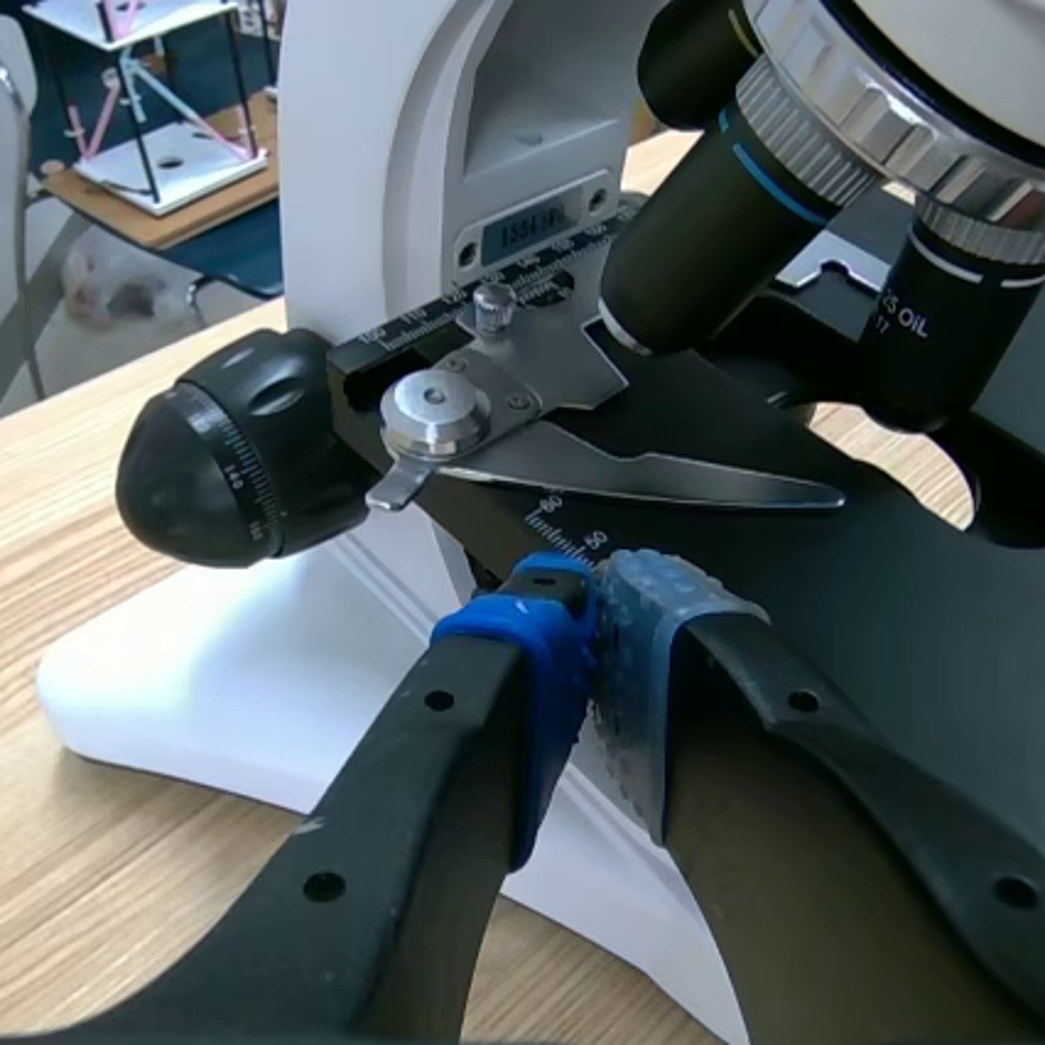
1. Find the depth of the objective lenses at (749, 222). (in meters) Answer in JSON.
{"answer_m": 0.133}
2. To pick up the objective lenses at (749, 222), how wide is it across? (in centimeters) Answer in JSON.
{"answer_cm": 2.0}
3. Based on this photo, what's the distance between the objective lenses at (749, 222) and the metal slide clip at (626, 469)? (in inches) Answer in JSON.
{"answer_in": 1.6}
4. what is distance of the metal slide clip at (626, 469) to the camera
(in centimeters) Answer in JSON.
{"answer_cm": 15.6}
